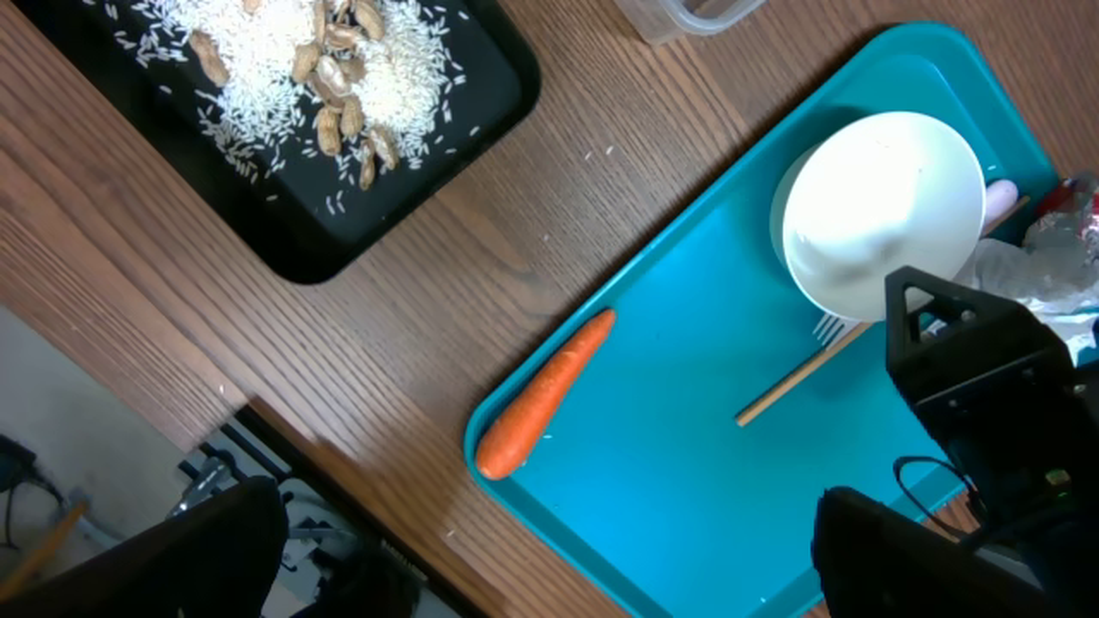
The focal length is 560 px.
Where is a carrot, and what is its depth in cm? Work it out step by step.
Position in the image: (505, 447)
Opposite edges: (483, 475), (612, 309)
Size in the image = √((612 - 483)² + (475 - 309)²) = 210 px
Physical size ≈ 13.6 cm
Distance = focal length × physical size / size in the image = 560 × 13.6 / 210 = 36.3 cm
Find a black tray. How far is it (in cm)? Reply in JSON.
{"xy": [303, 239], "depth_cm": 34.2}
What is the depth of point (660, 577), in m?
0.43
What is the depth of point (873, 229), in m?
0.36
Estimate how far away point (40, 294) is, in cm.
34.0
